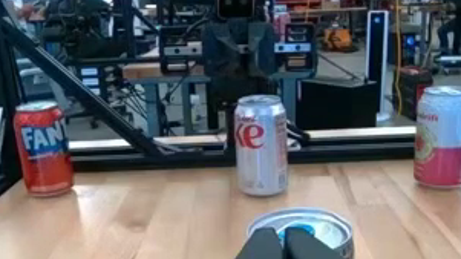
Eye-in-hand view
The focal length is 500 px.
Distance, the red Fanta can at <40, 124> to the white-and-red can at <446, 108>?
Answer:
19.9 inches.
How big is the red Fanta can at <40, 124> along its longest side?
Answer:
4.9 inches.
What depth does the camera see the red Fanta can at <40, 124> at?
Answer:
25.3 inches.
What's the red Fanta can at <40, 124>'s width?
Answer:
2.5 inches.
